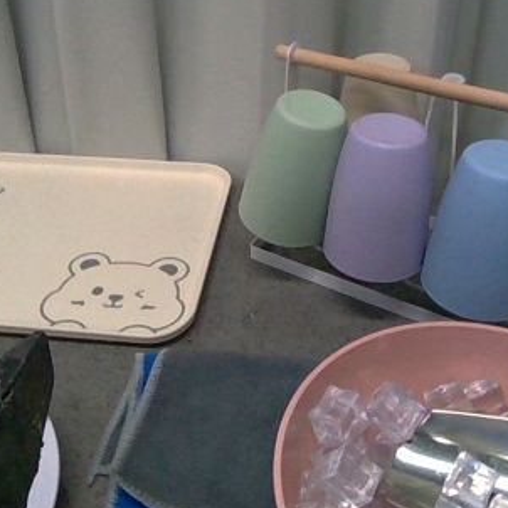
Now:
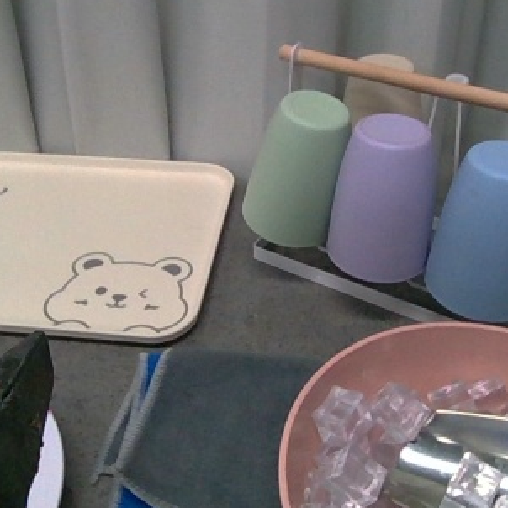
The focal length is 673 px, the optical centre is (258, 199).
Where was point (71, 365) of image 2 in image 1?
[67, 366]
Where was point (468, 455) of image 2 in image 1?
[463, 454]
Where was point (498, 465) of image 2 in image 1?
[494, 464]
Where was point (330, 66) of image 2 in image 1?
[327, 66]
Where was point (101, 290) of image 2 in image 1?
[98, 290]
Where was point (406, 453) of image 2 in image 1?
[401, 452]
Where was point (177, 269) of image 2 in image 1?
[174, 269]
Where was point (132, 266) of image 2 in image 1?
[128, 266]
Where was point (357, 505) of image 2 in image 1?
[352, 505]
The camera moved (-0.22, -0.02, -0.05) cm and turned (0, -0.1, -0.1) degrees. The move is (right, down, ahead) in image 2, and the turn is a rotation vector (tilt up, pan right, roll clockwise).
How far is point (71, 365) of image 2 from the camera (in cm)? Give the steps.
In image 1: (67, 366)
Lens distortion: small
Corrected for the turn = (67, 366) rotated by (0, 0.1, 0.1) degrees = (68, 366)
Parallax in x = 68 − 71 = -3 px, too small to triangulate
Depth by eye ≈ 48.9 cm
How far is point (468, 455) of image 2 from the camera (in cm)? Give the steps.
In image 1: (463, 454)
Lens distortion: small
Corrected for the turn = (463, 454) rotated by (0, 0.1, 0.1) degrees = (464, 454)
Parallax in x = 464 − 468 = -4 px, too small to triangulate
Depth by eye ≈ 31.4 cm
